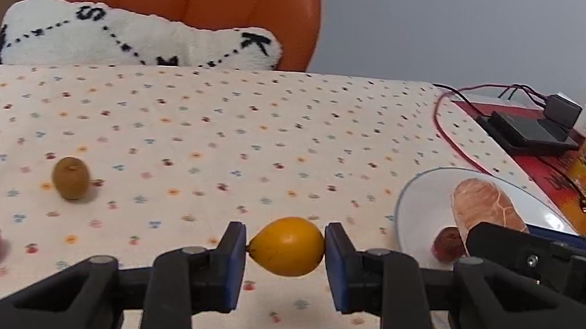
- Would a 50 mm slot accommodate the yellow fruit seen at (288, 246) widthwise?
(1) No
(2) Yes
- 2
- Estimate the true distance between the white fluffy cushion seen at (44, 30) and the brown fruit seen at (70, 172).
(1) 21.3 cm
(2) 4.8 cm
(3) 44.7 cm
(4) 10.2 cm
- 3
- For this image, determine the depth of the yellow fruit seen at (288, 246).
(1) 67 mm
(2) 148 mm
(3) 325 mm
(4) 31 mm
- 2
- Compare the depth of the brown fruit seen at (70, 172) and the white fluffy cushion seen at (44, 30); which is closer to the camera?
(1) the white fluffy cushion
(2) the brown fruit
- 2
